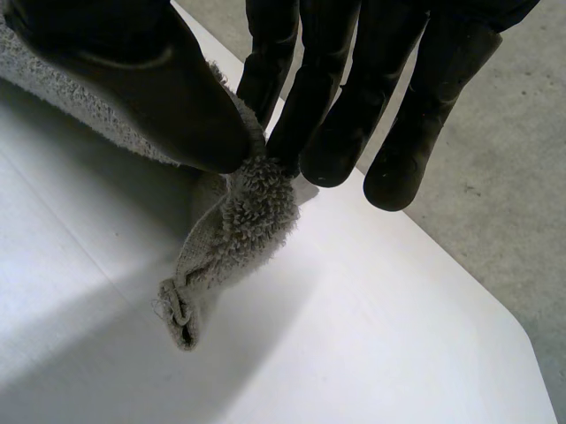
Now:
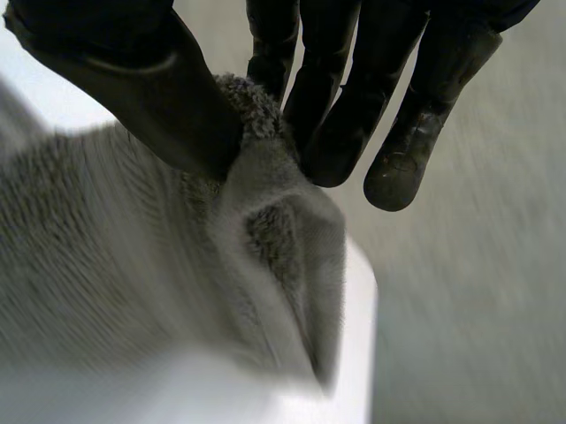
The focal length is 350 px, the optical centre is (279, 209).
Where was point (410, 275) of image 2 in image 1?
[563, 315]
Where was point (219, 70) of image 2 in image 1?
hidden
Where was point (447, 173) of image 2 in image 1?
out of view
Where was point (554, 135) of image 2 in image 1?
out of view
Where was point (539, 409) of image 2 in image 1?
out of view
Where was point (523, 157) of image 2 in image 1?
out of view
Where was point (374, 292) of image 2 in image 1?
[522, 336]
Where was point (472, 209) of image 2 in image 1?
out of view
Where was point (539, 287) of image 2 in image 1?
out of view
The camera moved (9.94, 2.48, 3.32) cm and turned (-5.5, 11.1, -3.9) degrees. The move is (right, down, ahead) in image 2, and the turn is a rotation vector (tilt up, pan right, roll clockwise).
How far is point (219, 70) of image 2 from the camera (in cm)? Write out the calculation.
Match in image 1: hidden, so can't triangulate
Depth: about 62.2 cm
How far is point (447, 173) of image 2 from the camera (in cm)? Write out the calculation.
Match in image 1: out of view, so can't triangulate
Depth: about 56.7 cm
